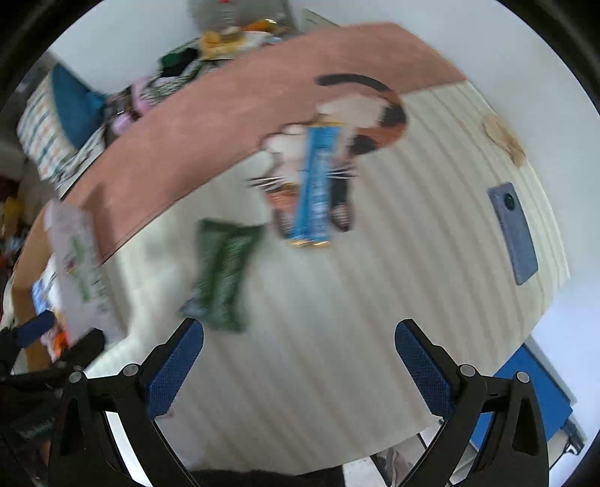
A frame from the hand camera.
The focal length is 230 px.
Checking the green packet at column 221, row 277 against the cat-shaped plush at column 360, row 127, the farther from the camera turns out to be the cat-shaped plush.
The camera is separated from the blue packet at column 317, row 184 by 257 mm.
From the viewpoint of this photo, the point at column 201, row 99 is 310 mm away.
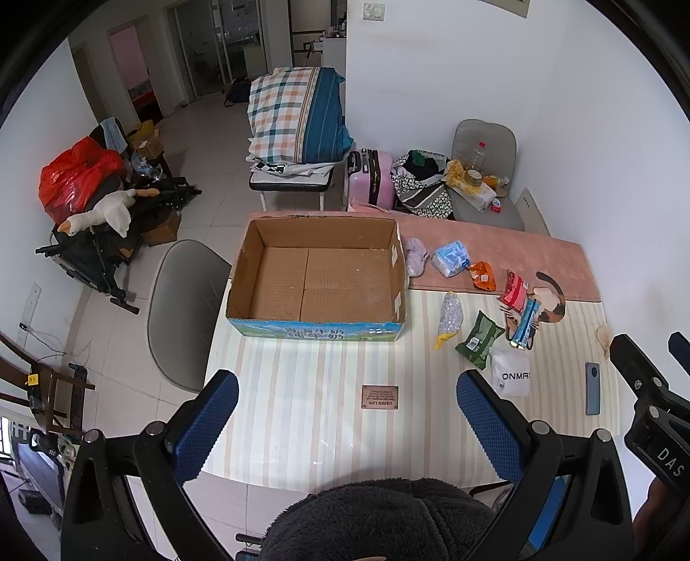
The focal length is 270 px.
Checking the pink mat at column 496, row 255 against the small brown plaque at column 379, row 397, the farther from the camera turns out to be the pink mat.
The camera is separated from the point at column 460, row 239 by 693 mm.
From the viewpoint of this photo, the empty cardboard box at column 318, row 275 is 621 mm away.
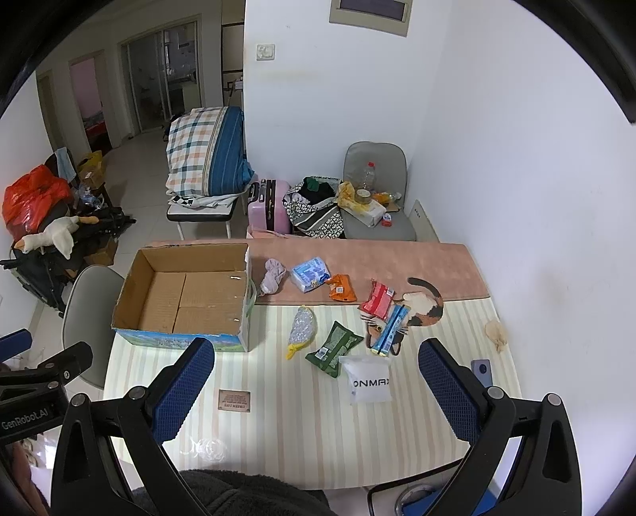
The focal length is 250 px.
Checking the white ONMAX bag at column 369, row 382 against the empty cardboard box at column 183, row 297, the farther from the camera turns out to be the empty cardboard box.
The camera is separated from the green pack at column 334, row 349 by 526 mm.
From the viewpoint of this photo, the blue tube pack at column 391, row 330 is 584 mm away.
